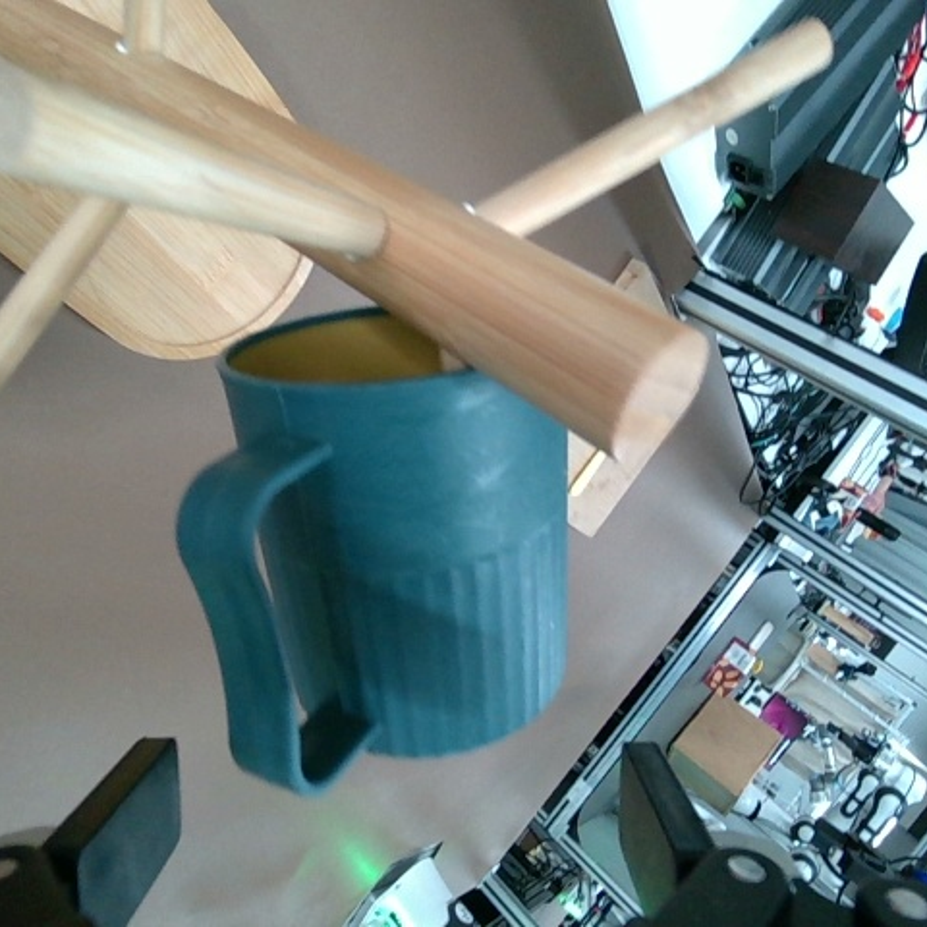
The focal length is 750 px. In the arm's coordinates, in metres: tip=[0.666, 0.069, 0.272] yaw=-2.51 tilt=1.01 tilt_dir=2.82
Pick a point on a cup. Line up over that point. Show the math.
Cup: pixel (408, 561)
Spot straight below the gripper: (327, 671)
Gap right in the picture ≈ 0.021 m
Gap up in the picture ≈ 0.033 m
Picture right, in the arm's axes = (cos(yaw), sin(yaw)) = (cos(-2.51), sin(-2.51)) = (-0.807, -0.590)
Picture up, in the arm's axes = (-sin(yaw), cos(yaw)) = (0.590, -0.807)
Move = gap right × picture right + gap up × picture up = 0.021 × (-0.807, -0.590) + 0.033 × (0.590, -0.807) = (0.003, -0.039) m
Target = tip + move = (0.666, 0.069) + (0.003, -0.039) = (0.669, 0.030) m
Length of the move = √(0.003² + (-0.039)²) = 0.039 m
Already lined up (within 0.02 m)? 0.039 ≥ 0.02, so no
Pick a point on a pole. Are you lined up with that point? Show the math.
Pole: pixel (408, 250)
Spot straight below the gripper: (327, 671)
Gap right in the picture ≈ 0.042 m
Gap up in the picture ≈ 0.091 m
Picture right, in the arm's axes = (cos(yaw), sin(yaw)) = (cos(-2.51), sin(-2.51)) = (-0.807, -0.590)
Picture up, in the arm's axes = (-sin(yaw), cos(yaw)) = (0.590, -0.807)
Move = gap right × picture right + gap up × picture up = 0.042 × (-0.807, -0.590) + 0.091 × (0.590, -0.807) = (0.020, -0.098) m
Target = tip + move = (0.666, 0.069) + (0.020, -0.098) = (0.686, -0.029) m
Length of the move = √(0.020² + (-0.098)²) = 0.100 m
Lined up (within 0.02 m)? 0.100 ≥ 0.02, so no
